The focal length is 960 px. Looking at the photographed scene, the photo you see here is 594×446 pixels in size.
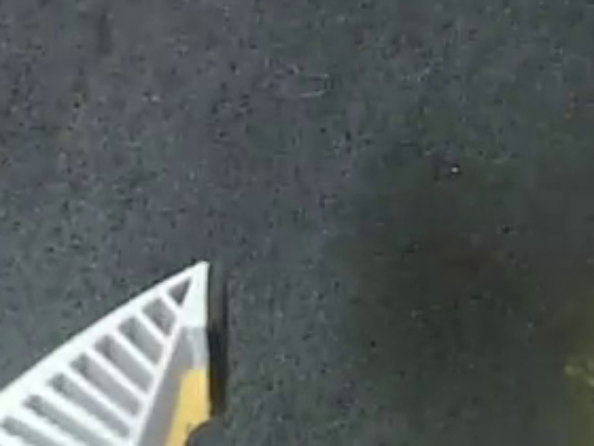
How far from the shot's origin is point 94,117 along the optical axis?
0.172 metres

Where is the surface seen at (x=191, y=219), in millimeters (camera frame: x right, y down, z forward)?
(-19, -1, 174)

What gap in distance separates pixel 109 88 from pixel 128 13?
0.54 inches

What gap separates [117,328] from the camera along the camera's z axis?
113 mm

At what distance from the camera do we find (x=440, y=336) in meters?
0.176

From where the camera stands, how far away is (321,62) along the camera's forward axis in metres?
0.171

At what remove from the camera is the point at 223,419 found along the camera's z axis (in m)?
0.177

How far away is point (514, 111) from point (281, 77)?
0.042 m

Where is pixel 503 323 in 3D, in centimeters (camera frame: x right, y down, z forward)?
(3.7, 1.8, 17.5)

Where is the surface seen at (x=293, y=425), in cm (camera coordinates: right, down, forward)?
(-0.1, 3.6, 17.7)

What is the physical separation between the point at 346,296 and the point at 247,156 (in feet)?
0.101

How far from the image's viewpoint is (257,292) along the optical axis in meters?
0.175

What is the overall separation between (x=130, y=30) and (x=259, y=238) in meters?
0.044

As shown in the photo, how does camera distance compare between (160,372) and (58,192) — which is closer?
(160,372)

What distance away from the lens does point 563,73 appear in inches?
6.74

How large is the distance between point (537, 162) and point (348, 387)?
0.052 m

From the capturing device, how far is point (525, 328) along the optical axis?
0.176 meters

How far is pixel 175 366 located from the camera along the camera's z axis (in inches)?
4.37

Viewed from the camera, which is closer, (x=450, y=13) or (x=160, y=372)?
(x=160, y=372)
